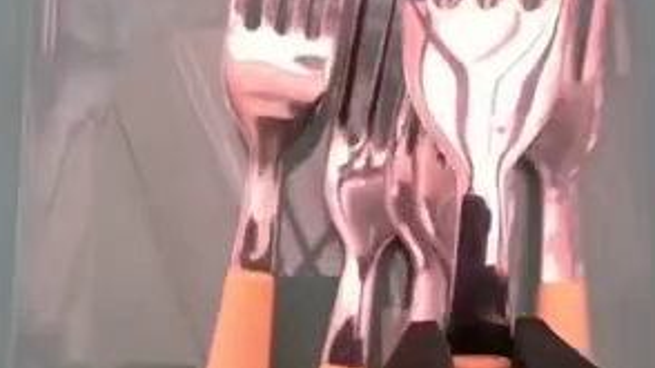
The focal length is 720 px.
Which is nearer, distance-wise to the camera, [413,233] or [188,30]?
[413,233]

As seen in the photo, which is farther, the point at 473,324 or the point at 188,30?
the point at 188,30

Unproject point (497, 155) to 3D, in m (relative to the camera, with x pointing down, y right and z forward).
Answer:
(-0.004, 0.024, 0.103)

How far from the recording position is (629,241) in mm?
170

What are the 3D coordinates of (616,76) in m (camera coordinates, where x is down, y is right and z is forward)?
(-0.027, 0.073, 0.180)

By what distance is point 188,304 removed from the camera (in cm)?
16.4

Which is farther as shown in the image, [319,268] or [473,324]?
[319,268]

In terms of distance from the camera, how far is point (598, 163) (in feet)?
0.571

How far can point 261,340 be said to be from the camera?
0.152m

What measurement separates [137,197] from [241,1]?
52 mm

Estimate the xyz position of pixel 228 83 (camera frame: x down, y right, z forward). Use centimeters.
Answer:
(-2.3, -2.2, 17.2)

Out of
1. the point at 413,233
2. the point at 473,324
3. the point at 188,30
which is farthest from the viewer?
the point at 188,30

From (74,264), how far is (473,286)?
10.2 cm

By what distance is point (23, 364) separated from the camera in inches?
6.33

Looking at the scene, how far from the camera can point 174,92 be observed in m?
0.176

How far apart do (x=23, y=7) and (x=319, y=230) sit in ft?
0.286

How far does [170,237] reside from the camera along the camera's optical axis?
0.551ft

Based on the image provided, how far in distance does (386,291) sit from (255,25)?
0.069 meters

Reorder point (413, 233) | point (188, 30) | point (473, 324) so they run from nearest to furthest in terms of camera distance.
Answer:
1. point (473, 324)
2. point (413, 233)
3. point (188, 30)

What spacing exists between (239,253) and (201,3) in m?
0.062

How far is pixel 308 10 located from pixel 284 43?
0.013 metres

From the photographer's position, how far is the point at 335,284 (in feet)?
0.524

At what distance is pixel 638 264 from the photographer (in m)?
0.169
